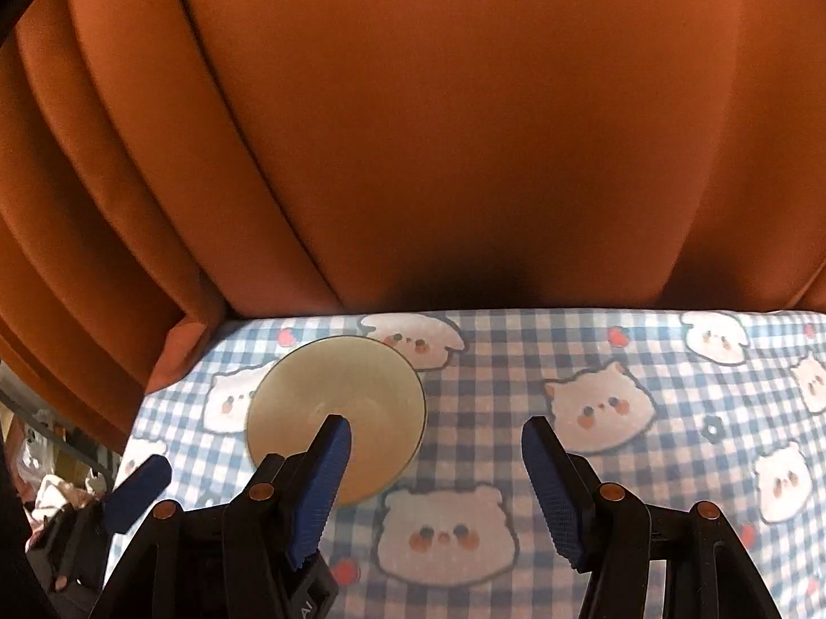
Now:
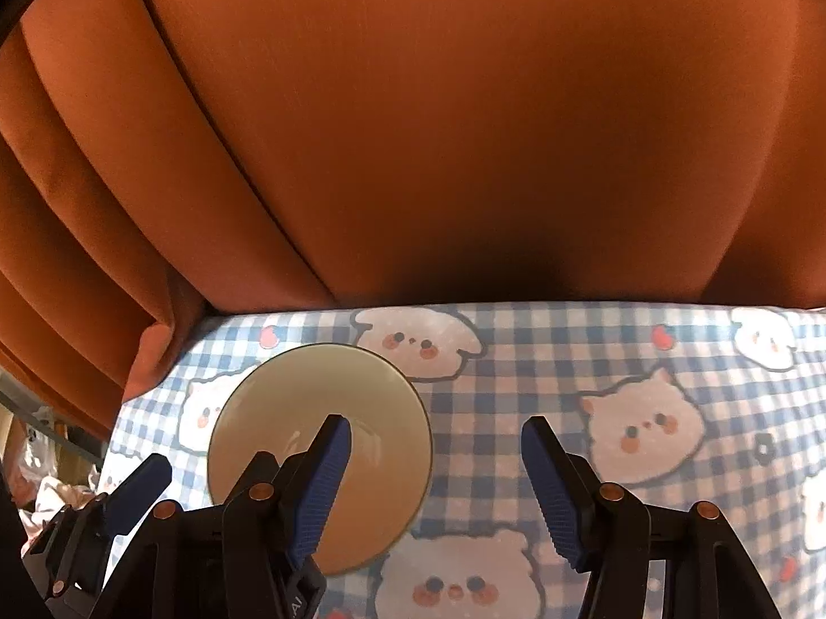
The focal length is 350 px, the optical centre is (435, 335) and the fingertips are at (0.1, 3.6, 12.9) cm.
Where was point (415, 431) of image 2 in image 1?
[414, 406]
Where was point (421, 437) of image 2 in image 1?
[418, 412]
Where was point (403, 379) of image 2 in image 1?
[407, 364]
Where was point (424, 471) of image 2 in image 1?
[417, 438]
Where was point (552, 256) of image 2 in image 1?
[527, 268]
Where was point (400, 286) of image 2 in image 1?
[400, 293]
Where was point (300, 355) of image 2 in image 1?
[320, 346]
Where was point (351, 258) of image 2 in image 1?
[359, 271]
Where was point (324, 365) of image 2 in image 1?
[341, 354]
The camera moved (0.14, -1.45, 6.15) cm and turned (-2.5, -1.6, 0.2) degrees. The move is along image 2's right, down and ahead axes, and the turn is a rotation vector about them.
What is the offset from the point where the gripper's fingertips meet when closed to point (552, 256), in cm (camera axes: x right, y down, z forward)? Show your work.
Match in image 1: (527, 268)
Lens distortion: too large to triangulate
Depth by eye ≈ 23.8 cm
Right of the camera ≈ 8.4 cm
Down from the camera ≈ -5.7 cm
From the fingertips = (right, down, depth) - fingertips = (8.4, -5.7, 23.8) - (0.1, 3.6, 12.9) = (8.3, -9.3, 10.9) cm
Between the fingers? no
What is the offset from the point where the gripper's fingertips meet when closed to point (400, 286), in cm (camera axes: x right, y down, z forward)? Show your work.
Match in image 1: (400, 293)
Lens distortion: small
Without the rotation = (400, 293) rotated by (2.5, 1.6, -0.2) degrees = (409, 278)
Shift in x = 409 - 400 = 9 px, too small to triangulate
Depth by eye ≈ 27.7 cm
Right of the camera = (x - centre x) × depth / focal length = (400 - 435) × 27.7 / 350 = -2.8 cm
Down from the camera = (y - centre y) × depth / focal length = (286 - 335) × 27.7 / 350 = -3.9 cm
From the fingertips = (right, down, depth) - fingertips = (-2.8, -3.9, 27.7) - (0.1, 3.6, 12.9) = (-2.9, -7.5, 14.8) cm
Between the fingers? no
